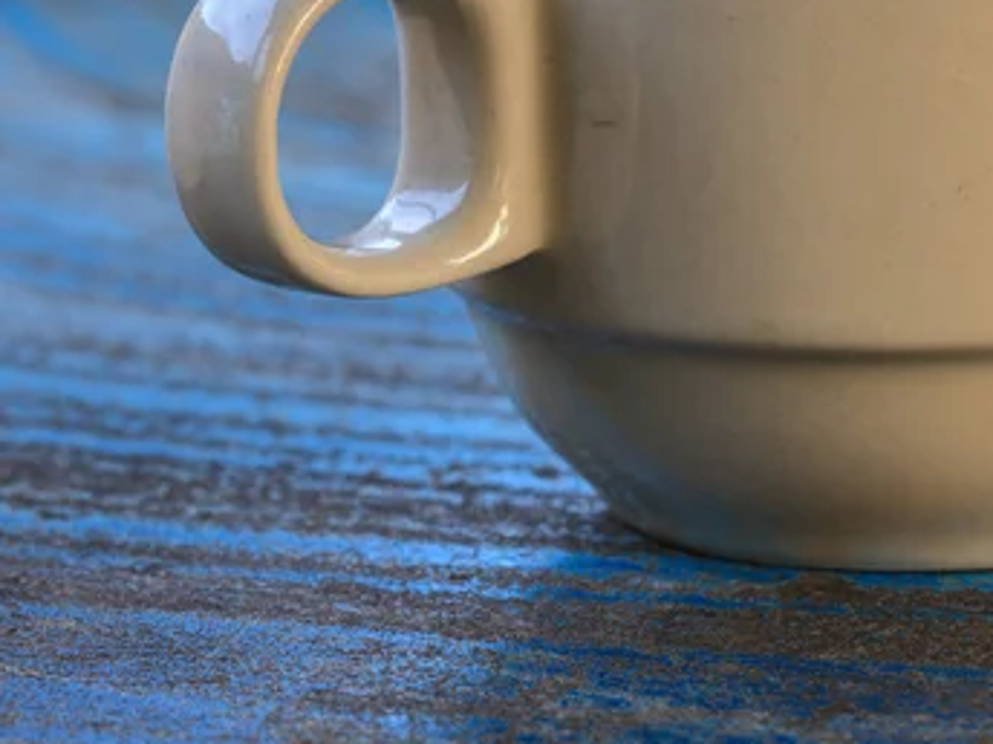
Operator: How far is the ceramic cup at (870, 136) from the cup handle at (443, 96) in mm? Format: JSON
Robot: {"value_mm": 39}
